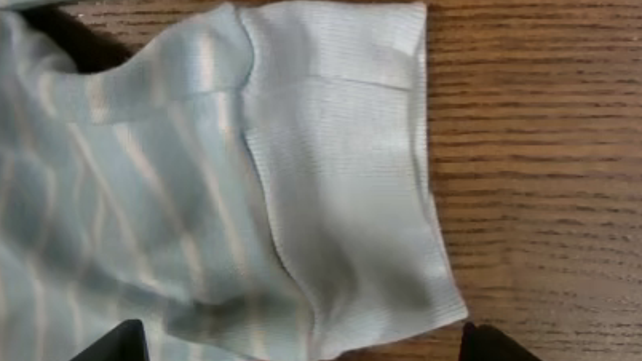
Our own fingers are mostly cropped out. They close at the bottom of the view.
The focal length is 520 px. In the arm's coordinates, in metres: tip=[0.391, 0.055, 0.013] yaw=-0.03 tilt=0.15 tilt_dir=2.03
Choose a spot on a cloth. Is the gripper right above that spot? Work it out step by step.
Cloth: pixel (184, 190)
Going straight down, the gripper lands at: (323, 278)
Offset right in the picture: about -0.032 m
Offset up in the picture: about 0.020 m
Picture right, in the arm's axes = (cos(yaw), sin(yaw)) = (cos(-0.03), sin(-0.03)) = (1.000, -0.030)
Picture up, in the arm's axes = (-sin(yaw), cos(yaw)) = (0.030, 1.000)
Move = offset right * picture right + offset up * picture up = -0.032 * (1.000, -0.030) + 0.020 * (0.030, 1.000) = (-0.031, 0.021) m
New position = tip + move = (0.391, 0.055) + (-0.031, 0.021) = (0.360, 0.076) m
Length of the move = sqrt((-0.031)^2 + 0.021^2) = 0.037 m
Lined up (within 0.02 m)? 0.037 >= 0.02, so no
